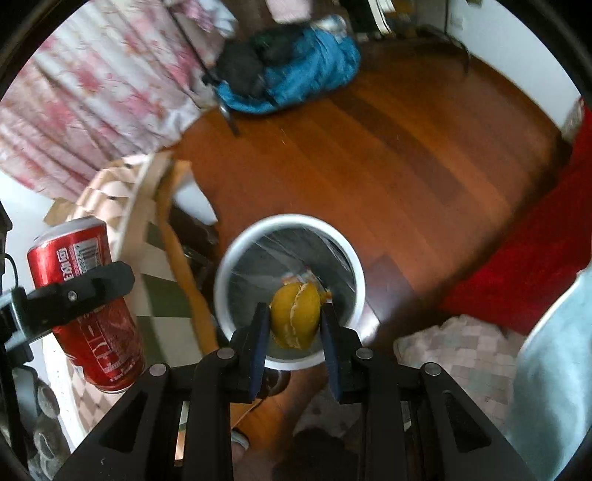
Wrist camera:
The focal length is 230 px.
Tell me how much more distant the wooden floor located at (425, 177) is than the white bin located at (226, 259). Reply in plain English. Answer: Estimated 21.4 cm.
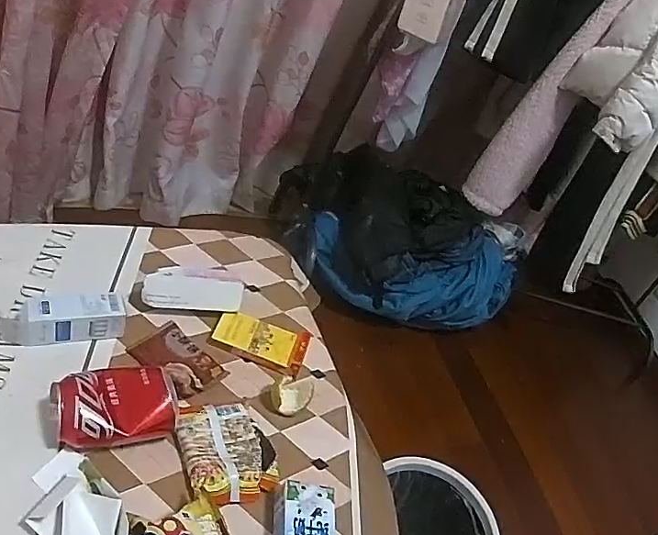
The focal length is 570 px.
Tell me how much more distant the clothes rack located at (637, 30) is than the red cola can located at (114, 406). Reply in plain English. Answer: Estimated 56.9 cm.
